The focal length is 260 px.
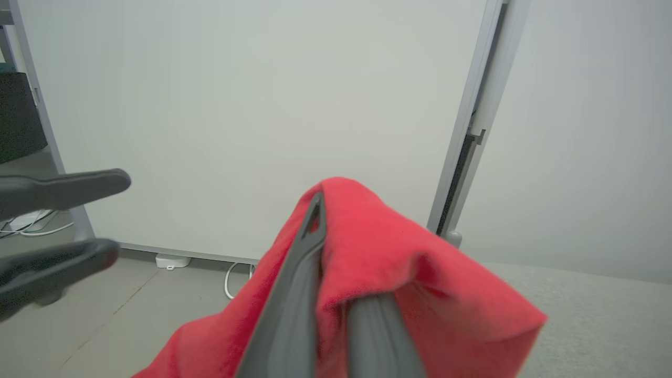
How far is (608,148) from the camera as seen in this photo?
0.53 meters

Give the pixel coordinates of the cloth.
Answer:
[409,262]

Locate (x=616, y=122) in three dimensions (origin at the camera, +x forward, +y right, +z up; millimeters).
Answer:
(509, 600, 137)

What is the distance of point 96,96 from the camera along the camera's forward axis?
22.48 inches

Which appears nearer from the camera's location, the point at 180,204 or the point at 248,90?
the point at 248,90

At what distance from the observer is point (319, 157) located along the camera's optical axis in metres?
0.60

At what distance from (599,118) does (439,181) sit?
350mm

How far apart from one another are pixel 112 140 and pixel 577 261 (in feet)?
4.10

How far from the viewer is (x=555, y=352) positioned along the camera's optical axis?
246 mm

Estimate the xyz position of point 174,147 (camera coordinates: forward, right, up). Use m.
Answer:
(0.610, -0.382, 0.095)

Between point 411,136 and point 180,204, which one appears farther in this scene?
point 180,204

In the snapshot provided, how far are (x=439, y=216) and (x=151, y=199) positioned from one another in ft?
2.47

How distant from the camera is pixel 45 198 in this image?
0.09 meters

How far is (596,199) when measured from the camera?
23.13 inches

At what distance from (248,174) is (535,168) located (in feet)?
2.19

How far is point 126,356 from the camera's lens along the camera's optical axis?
537 mm

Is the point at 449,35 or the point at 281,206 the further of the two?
the point at 281,206

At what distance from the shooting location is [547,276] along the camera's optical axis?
1.184 feet
